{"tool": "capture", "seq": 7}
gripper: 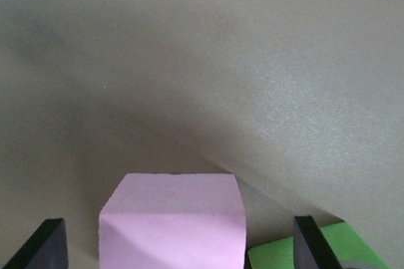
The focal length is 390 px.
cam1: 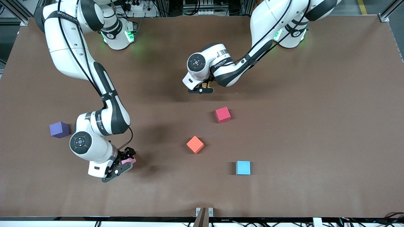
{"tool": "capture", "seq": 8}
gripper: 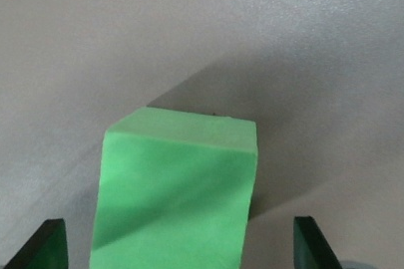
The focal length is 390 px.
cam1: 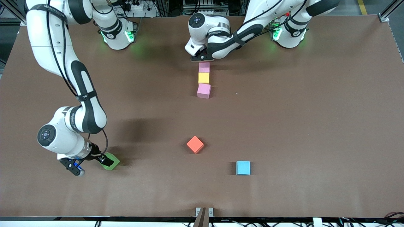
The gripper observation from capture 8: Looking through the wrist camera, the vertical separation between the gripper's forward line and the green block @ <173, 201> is 1.5 cm up.
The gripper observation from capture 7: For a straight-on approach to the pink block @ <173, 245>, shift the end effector 0.3 cm left and 0.9 cm down.
